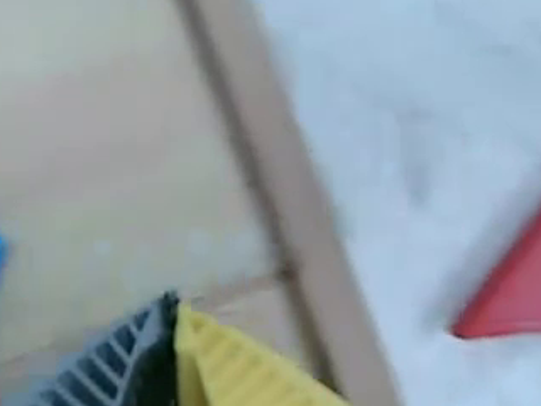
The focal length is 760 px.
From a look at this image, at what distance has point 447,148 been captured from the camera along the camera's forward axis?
0.503 feet

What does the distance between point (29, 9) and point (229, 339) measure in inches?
3.04

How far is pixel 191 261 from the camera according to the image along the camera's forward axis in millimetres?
151

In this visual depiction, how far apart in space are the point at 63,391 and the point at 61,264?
2.02 inches

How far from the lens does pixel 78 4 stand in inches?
5.81

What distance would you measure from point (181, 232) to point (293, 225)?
0.022m

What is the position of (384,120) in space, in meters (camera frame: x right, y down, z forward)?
(0.022, -0.016, 0.153)

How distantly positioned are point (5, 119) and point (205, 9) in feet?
0.147

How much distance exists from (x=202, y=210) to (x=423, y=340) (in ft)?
0.168

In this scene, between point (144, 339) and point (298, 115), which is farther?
point (298, 115)

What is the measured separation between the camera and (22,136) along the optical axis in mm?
148

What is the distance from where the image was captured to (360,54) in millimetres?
152

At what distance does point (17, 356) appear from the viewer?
0.150m

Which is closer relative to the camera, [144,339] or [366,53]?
[144,339]

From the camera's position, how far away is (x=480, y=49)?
0.153m

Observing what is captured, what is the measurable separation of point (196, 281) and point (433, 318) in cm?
4.8

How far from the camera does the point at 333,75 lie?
152 mm

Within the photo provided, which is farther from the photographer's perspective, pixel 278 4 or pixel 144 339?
pixel 278 4

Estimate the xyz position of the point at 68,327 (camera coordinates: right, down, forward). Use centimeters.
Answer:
(-4.0, 2.5, 15.0)

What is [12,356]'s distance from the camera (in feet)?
0.492

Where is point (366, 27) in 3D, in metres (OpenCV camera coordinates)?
(0.019, -0.034, 0.152)
